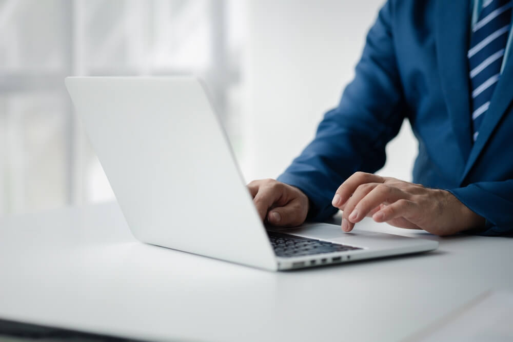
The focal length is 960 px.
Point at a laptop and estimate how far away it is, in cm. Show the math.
Location: (198, 179)
Edges: (65, 81), (427, 250)
Size in the image = sqrt((427 - 65)^2 + (250 - 81)^2) = 400 px
Actual size ≈ 42.0 cm
Distance from the camera = focal length * actual size / size in the image = 960 * 42.0 / 400 = 100.8 cm
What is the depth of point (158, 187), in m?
1.04
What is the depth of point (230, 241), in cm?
98.5
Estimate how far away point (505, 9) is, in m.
1.37
